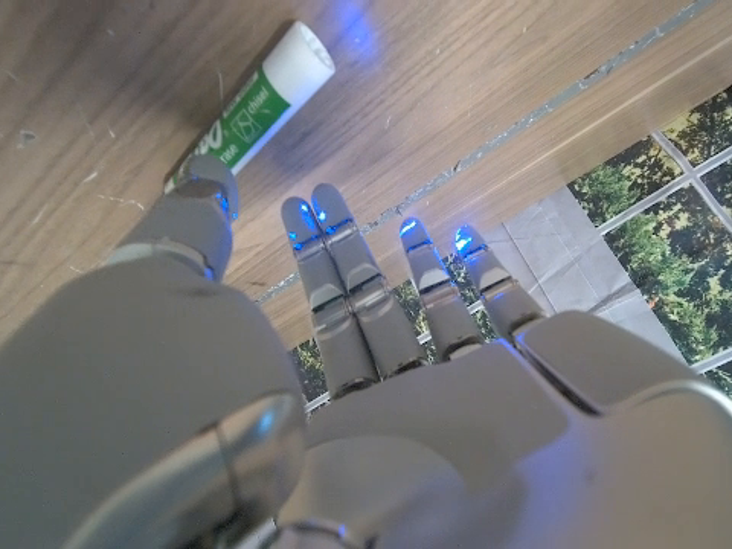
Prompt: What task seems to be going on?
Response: Reaching for a marker

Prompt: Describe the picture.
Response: A grey robotic hand with blue light on its fingertips reaches over a scratched wooden surface where a green and white marker lies, with a picture or view of trees behind a white grid at the side.

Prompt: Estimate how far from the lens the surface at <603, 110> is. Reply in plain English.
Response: It's 0.304 m away.

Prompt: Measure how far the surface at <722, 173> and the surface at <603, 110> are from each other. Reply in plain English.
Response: Looks like 0.255 m.

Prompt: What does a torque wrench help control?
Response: How tightly a bolt is turned

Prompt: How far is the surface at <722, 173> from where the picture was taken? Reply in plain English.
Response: The depth is 0.398 m.

